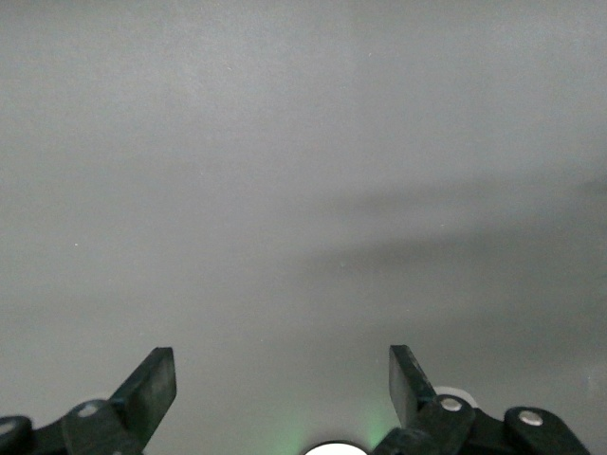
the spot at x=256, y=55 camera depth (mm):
470
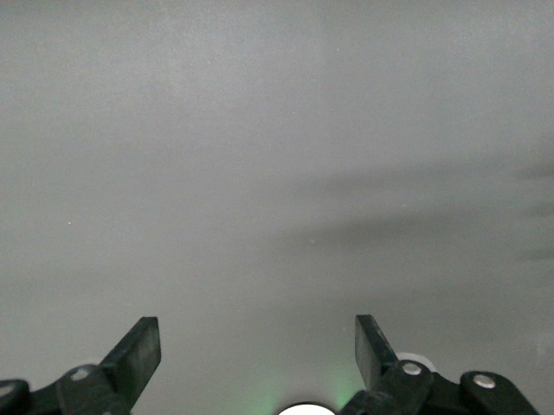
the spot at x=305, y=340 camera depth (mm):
608
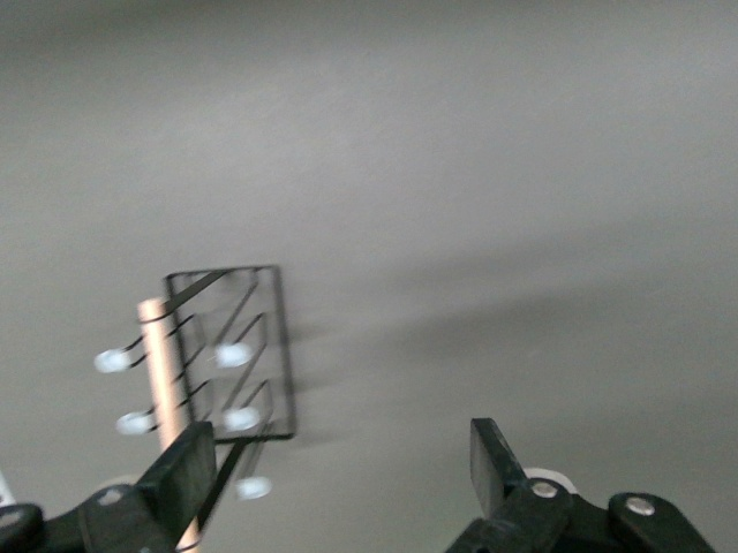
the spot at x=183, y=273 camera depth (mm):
529
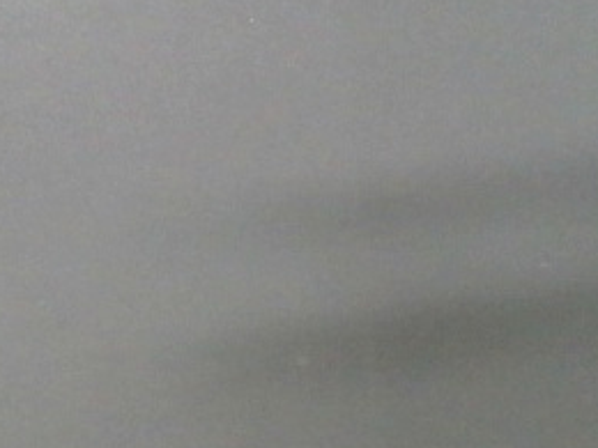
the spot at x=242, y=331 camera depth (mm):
543
